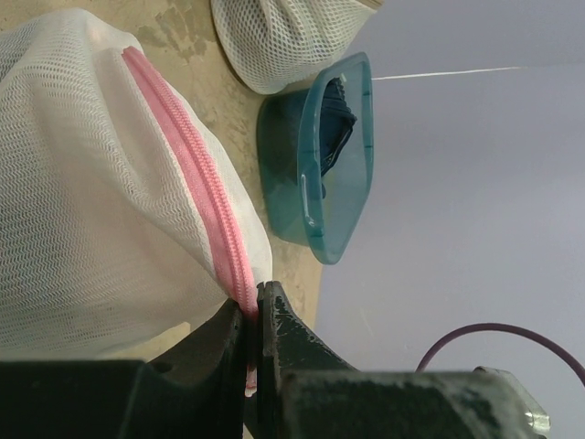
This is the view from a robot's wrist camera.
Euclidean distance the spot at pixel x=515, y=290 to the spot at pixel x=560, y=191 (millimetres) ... 201
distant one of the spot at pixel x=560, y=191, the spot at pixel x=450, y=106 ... spot at pixel x=450, y=106
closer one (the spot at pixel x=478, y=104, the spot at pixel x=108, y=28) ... spot at pixel x=108, y=28
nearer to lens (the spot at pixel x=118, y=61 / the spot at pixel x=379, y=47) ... spot at pixel x=118, y=61
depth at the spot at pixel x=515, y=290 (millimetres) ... 700
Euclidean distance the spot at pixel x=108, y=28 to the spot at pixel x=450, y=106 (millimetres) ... 829
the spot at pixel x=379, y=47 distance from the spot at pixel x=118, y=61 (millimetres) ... 794
